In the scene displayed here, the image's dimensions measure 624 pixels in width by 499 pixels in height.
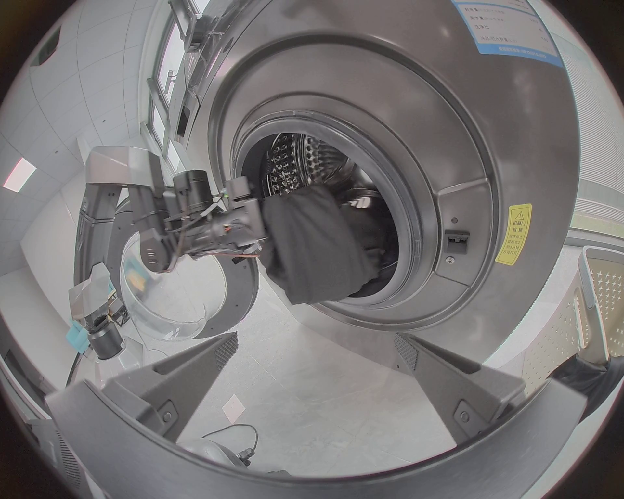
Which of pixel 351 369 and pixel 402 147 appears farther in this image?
pixel 351 369

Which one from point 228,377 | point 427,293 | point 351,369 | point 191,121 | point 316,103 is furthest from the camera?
point 228,377

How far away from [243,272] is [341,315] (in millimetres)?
251

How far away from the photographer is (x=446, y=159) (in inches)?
3.50

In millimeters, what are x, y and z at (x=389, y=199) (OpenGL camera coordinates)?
(67, 42, -137)

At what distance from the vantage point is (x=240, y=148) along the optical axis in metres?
0.206

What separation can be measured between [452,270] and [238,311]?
482 mm

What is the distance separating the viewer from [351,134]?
0.120 metres

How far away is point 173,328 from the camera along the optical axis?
37.4 centimetres

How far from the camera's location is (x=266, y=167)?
28.0cm

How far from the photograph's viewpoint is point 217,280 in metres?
0.377

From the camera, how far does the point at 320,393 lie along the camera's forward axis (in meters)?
0.420

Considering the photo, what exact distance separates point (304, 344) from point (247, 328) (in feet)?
1.096

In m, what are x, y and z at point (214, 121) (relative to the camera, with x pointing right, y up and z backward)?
(-0.149, 0.191, -0.194)

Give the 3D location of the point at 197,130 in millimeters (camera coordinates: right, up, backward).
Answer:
(-209, 213, -229)

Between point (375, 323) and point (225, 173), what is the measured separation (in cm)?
39.3

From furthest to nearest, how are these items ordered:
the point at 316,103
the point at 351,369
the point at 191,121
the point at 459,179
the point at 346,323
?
1. the point at 351,369
2. the point at 346,323
3. the point at 191,121
4. the point at 316,103
5. the point at 459,179

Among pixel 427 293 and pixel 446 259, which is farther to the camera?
pixel 427 293

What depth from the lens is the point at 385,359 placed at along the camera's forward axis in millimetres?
381

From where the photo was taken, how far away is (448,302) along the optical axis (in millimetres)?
157

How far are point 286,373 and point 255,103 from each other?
27.85 inches

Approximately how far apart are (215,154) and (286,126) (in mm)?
189

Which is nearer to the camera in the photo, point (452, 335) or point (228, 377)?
point (452, 335)
